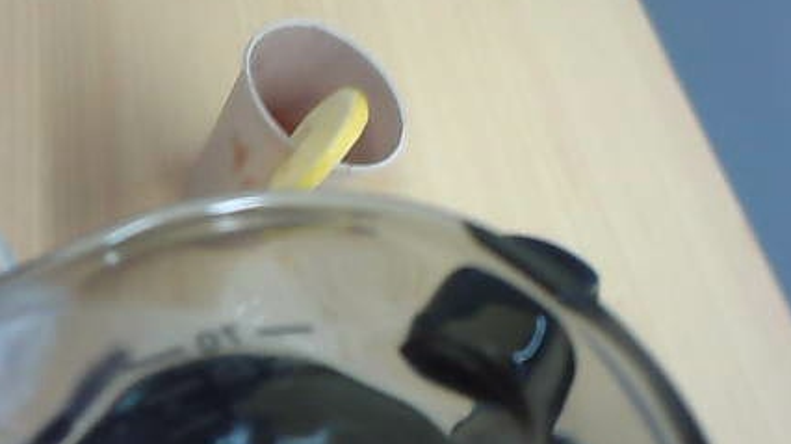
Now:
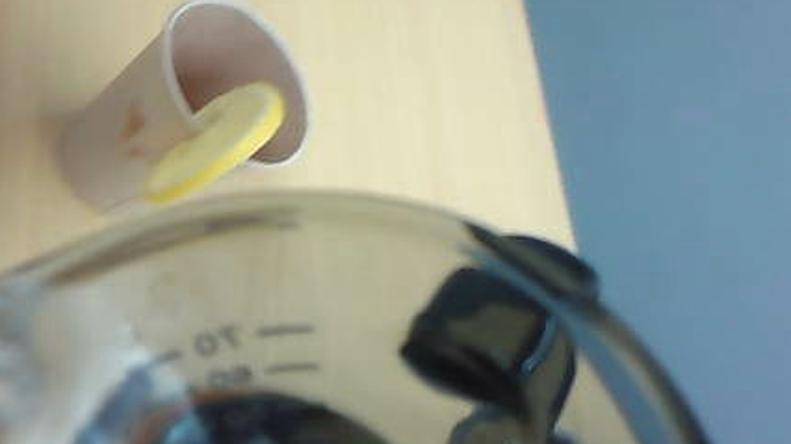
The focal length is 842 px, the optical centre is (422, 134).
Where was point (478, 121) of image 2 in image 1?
[595, 93]
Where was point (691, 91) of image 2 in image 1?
out of view
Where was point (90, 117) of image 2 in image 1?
[204, 159]
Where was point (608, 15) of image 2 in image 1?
out of view
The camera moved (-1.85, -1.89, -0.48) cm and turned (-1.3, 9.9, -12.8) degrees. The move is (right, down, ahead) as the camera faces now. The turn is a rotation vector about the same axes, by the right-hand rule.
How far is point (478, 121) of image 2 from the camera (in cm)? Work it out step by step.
In image 1: (595, 93)
Lens distortion: small
With the camera's turn undone = (595, 93) rotated by (1.3, -9.9, 12.8) degrees = (455, 98)
Disparity in x = 455 - 478 = -23 px
Pixels from centre = 455 - 422 = 33 px
Depth = (focal length * move right - pixels from centre * move ahead) / disparity = (842 * (-1.85) - 33 * (-0.48)) / (-23) = (-1557.7 - (-15.84)) / (-23) = -1541.86 / (-23) = 67.0 cm
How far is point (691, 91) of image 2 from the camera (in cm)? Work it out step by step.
In image 1: out of view, so can't triangulate
Estimated depth ~ 179.5 cm
